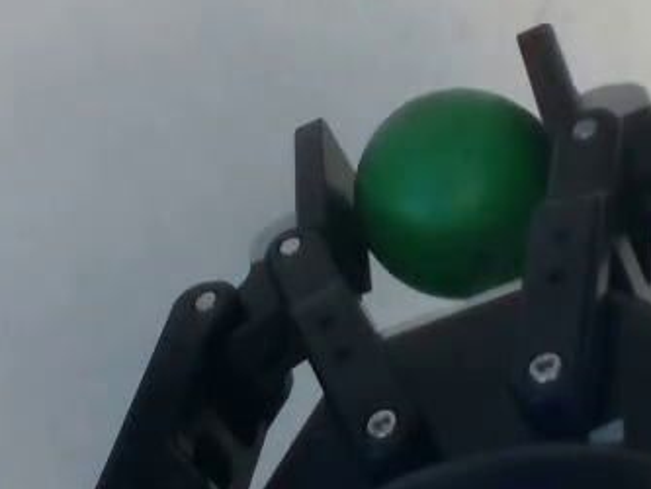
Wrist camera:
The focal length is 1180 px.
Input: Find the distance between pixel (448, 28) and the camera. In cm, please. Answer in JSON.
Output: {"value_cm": 41.7}
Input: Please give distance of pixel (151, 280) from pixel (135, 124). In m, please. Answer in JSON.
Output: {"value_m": 0.076}
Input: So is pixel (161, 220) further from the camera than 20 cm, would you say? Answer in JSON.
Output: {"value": true}
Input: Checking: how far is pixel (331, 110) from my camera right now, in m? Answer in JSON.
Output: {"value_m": 0.441}
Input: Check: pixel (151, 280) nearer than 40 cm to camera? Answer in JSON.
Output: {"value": false}
